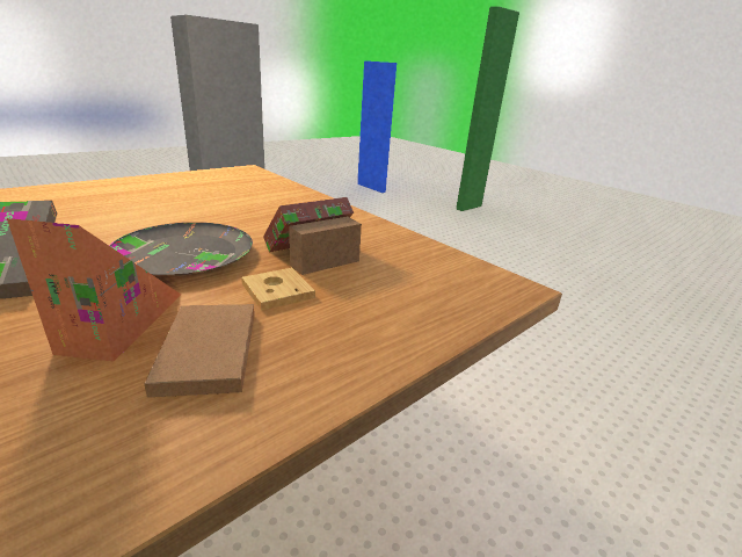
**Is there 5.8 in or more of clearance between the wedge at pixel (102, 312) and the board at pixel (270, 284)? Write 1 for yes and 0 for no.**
0

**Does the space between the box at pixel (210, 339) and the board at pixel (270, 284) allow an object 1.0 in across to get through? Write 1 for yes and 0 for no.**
0

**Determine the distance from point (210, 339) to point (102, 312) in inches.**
3.6 in

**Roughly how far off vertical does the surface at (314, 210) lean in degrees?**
47 deg

